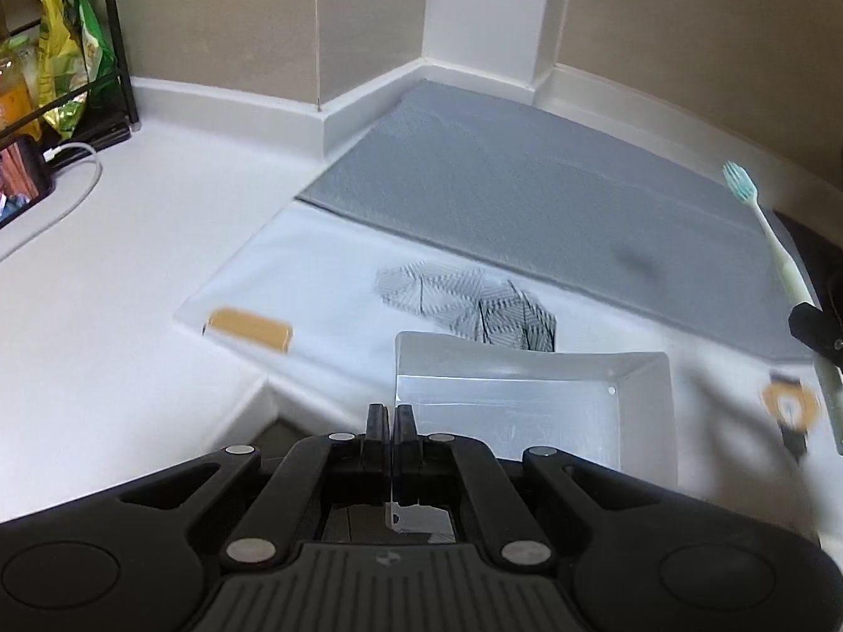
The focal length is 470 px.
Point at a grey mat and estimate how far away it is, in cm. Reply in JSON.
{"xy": [529, 184], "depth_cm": 43.7}
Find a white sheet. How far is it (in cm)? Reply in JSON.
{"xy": [327, 285], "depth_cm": 31.9}
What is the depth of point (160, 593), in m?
0.046
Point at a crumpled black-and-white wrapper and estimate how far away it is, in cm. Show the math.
Location: (466, 301)
Edges: (376, 276), (555, 328)
Size in pixels = sqrt((555 - 376)^2 + (328 - 276)^2) = 186 px
Real size ≈ 13.0 cm
Distance from the camera = focal length * real size / size in pixels = 470 * 13.0 / 186 = 32.8 cm
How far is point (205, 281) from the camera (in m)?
0.333
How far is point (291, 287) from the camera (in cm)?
31.5
